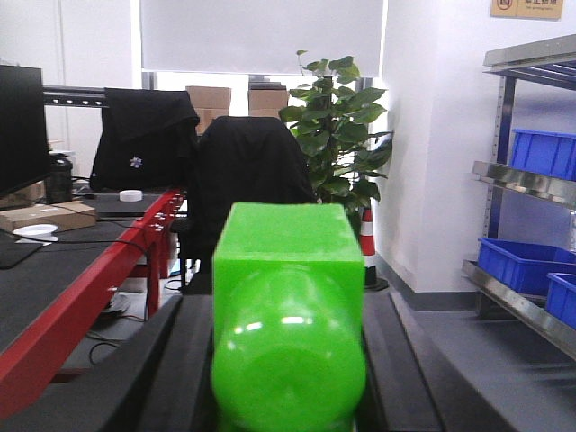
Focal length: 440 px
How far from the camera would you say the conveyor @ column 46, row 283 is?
Approx. 0.95 metres
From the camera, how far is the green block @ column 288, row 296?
Approx. 0.08 metres
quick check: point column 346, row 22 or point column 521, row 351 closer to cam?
Point column 521, row 351
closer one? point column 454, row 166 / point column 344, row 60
Point column 454, row 166
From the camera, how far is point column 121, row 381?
Approx. 0.08 metres
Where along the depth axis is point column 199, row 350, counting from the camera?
Approx. 0.09 metres
